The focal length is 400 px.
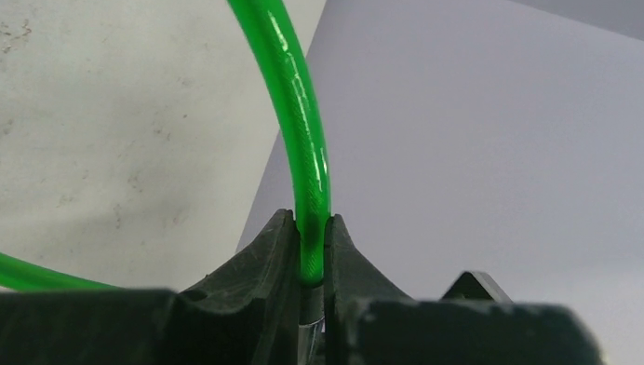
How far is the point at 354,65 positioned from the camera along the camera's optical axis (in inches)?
29.72

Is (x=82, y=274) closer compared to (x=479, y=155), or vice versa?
(x=82, y=274)

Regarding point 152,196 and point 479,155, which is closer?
point 152,196

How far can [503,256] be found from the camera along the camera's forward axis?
0.72 meters

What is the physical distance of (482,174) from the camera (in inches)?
28.52

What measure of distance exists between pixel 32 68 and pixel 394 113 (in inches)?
23.54

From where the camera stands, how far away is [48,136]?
10.39 inches

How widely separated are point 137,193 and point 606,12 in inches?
29.19

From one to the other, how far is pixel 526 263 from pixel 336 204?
356mm

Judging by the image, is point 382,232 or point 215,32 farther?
point 382,232

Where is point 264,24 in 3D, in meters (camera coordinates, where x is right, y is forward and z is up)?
(-0.013, 0.094, 0.037)

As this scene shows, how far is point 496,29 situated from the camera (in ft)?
2.35

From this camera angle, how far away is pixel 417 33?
29.07 inches

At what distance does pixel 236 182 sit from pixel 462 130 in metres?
0.41

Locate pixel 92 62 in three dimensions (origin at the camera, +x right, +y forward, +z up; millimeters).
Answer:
(-159, 276, 83)

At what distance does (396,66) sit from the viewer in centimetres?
74.4

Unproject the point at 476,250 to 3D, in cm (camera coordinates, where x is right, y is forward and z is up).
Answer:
(28.0, 72.7, -12.2)

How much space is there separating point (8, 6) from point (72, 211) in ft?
0.51

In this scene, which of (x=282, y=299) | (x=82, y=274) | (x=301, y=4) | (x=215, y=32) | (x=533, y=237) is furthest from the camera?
(x=533, y=237)

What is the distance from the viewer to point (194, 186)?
19.30 inches

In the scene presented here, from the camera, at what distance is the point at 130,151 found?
35.1 cm

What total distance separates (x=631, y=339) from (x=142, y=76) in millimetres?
855

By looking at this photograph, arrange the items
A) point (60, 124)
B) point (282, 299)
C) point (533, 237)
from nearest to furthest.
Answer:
point (282, 299) < point (60, 124) < point (533, 237)
